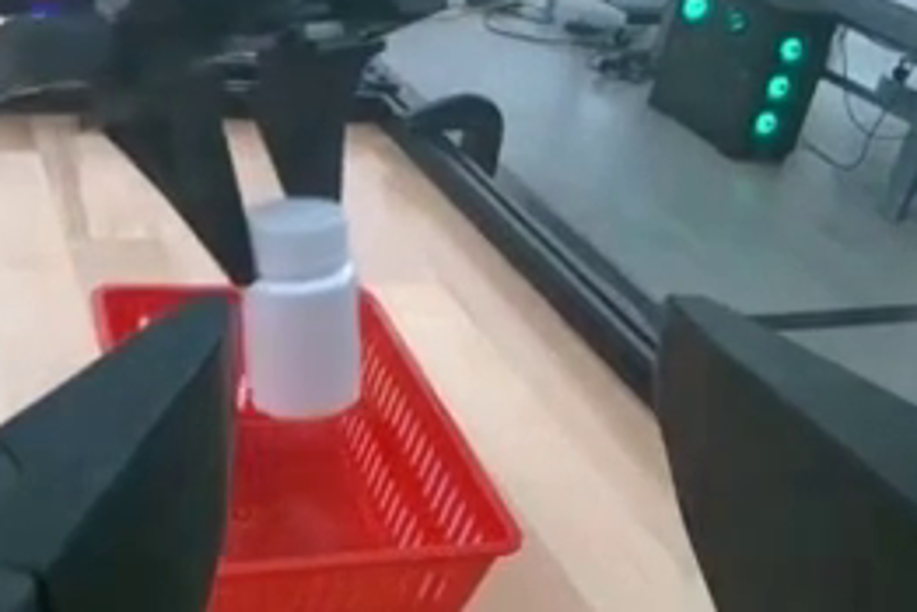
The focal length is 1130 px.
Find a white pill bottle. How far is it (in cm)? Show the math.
Location: (302, 306)
Opposite edges: (301, 197), (301, 417)
Size in pixels = 417 - 197 = 220 px
True size: about 7.9 cm
Distance = focal length * true size / size in pixels = 1130 * 7.9 / 220 = 40.6 cm
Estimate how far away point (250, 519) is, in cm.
40.9
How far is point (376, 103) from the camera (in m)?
0.81
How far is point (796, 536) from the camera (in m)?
0.08
